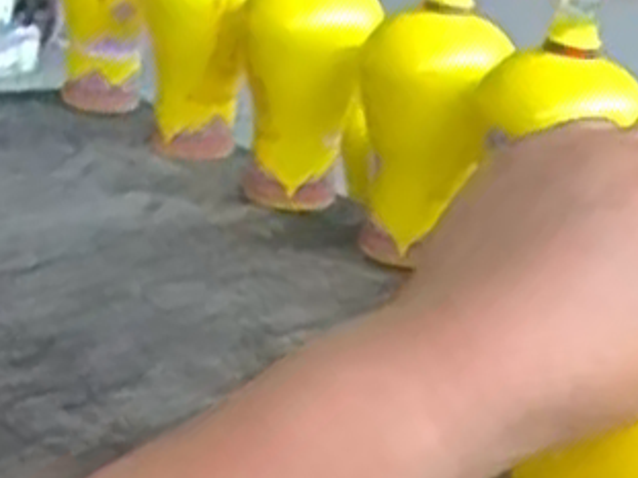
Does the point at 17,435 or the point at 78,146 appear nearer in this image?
the point at 17,435

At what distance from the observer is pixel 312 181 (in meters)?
1.03

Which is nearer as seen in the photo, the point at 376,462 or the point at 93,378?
the point at 376,462

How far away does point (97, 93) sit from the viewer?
1137 mm

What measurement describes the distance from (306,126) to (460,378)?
2.298 feet

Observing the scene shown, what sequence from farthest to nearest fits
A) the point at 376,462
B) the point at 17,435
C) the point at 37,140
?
the point at 37,140 → the point at 17,435 → the point at 376,462

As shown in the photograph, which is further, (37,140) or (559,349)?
(37,140)

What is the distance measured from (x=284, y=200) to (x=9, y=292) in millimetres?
256

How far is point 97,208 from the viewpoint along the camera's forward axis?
97.7cm

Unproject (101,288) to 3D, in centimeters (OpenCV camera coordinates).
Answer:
(-13.0, 2.9, 85.0)

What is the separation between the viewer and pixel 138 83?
3.805 feet

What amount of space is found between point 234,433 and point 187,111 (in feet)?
2.66

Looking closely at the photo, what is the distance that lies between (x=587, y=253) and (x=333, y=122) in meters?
0.68

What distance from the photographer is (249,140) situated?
109.7cm

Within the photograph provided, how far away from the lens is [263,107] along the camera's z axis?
1.05 meters

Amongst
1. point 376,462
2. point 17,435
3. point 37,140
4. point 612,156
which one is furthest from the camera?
point 37,140

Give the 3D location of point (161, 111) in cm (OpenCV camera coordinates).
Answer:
(-12.7, -10.3, 114.6)

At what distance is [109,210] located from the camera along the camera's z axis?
0.97m

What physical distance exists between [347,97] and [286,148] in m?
0.06

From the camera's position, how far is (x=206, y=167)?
1087mm

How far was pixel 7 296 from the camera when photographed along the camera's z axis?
82.6 centimetres

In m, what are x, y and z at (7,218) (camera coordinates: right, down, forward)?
(-0.200, -0.013, 0.911)

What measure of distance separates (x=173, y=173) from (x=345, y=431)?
752 mm
